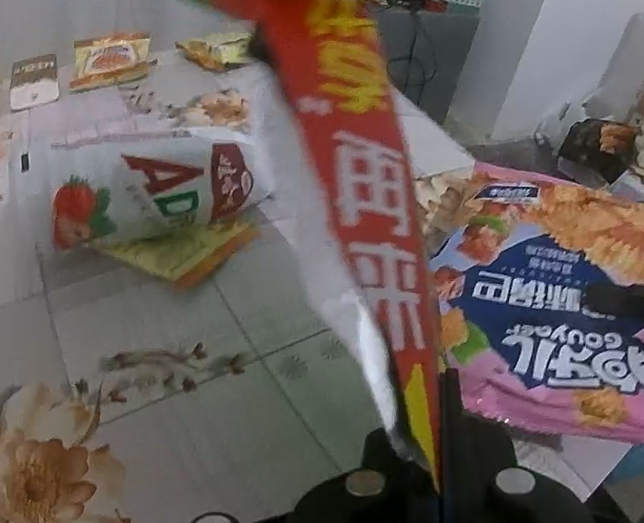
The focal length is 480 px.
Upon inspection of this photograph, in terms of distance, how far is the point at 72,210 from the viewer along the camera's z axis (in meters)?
0.245

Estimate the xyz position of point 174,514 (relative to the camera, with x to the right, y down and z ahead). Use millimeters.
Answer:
(-68, 104, 178)

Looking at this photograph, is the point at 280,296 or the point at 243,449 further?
the point at 280,296

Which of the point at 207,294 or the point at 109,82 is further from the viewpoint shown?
the point at 109,82

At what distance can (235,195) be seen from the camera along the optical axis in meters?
0.301

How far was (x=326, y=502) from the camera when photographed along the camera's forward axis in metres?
0.075

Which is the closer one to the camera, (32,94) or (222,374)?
(222,374)

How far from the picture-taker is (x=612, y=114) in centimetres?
160.9

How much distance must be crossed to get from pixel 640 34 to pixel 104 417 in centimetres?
202.0

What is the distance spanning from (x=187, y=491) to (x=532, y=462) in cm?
16.7

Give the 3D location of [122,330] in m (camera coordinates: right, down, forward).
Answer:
(-0.110, 0.036, 0.245)

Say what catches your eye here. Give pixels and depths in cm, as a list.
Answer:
- flat orange wrapper (186, 258): 28.8 cm
- flower-patterned table (35, 411): 20.0 cm
- white AD milk bottle (154, 199): 27.1 cm
- grey cabinet (429, 50): 126.1 cm

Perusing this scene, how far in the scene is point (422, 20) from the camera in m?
1.177

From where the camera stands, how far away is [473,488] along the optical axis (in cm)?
7.7

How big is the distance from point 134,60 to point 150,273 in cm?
31.0

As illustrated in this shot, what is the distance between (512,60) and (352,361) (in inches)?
56.14

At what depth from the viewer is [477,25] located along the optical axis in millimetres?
1388

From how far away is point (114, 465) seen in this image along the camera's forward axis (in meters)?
0.190
